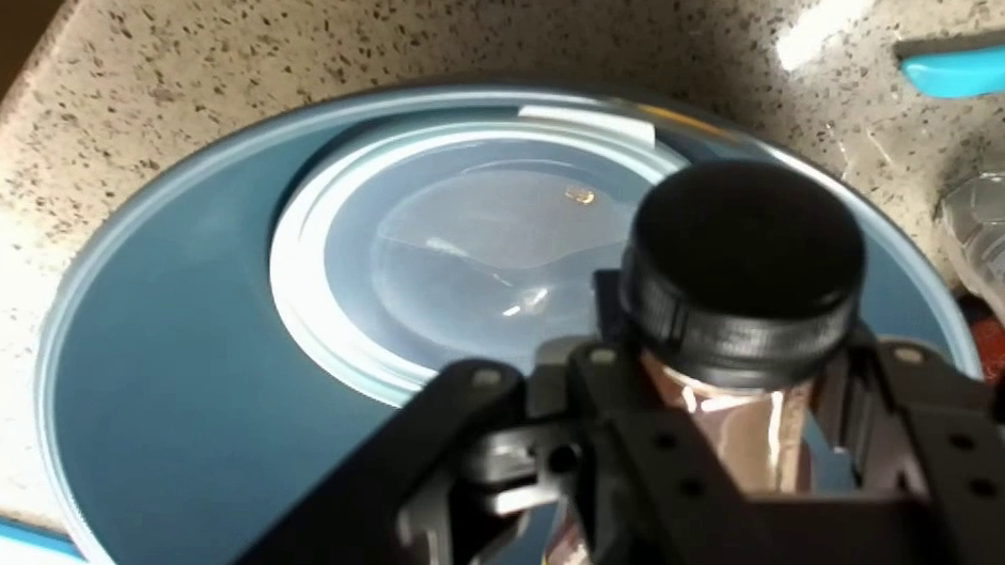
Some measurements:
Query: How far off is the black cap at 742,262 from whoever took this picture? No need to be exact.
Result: 13 cm.
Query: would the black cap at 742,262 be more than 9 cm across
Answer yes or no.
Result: No.
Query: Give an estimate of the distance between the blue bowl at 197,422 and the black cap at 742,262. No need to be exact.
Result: 23 cm.
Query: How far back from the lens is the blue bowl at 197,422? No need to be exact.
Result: 28 cm.
